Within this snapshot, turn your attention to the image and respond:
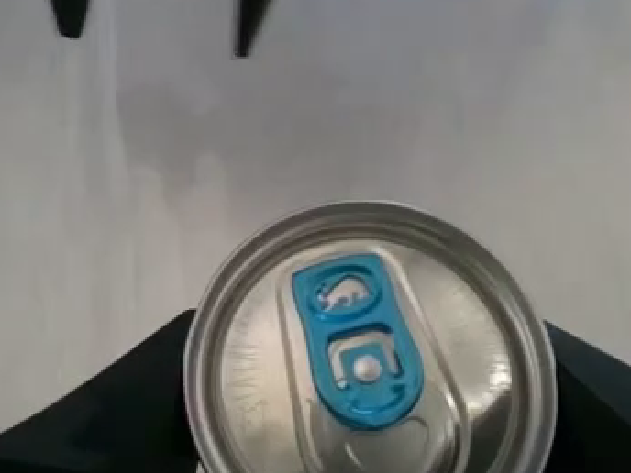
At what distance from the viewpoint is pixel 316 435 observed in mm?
78

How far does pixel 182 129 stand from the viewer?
0.256 meters

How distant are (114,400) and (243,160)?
190 mm

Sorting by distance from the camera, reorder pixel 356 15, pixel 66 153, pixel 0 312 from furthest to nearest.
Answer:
pixel 356 15 → pixel 66 153 → pixel 0 312

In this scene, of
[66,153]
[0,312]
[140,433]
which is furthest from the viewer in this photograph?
[66,153]

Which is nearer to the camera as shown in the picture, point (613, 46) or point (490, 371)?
point (490, 371)

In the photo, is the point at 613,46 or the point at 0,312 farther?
the point at 613,46

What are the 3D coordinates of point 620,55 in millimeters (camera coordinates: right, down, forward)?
(133, -79, 270)

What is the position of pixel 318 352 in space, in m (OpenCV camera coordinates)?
(0.000, 0.016, 0.081)

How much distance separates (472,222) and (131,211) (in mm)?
139

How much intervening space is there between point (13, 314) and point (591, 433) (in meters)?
0.220

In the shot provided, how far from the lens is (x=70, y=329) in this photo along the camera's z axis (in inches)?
8.85

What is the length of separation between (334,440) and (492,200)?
185mm

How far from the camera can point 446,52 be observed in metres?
0.271

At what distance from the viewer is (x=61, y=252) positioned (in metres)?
0.236

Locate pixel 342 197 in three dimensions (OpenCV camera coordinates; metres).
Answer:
(0.010, -0.016, 0.246)

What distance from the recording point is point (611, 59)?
0.269 metres

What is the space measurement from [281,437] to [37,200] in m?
0.206

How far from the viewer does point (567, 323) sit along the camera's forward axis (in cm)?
22.8

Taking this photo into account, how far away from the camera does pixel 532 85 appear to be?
0.265 metres

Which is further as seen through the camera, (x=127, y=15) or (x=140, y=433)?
(x=127, y=15)

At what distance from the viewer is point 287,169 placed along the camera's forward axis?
0.820ft

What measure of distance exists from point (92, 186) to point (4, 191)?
0.039 meters
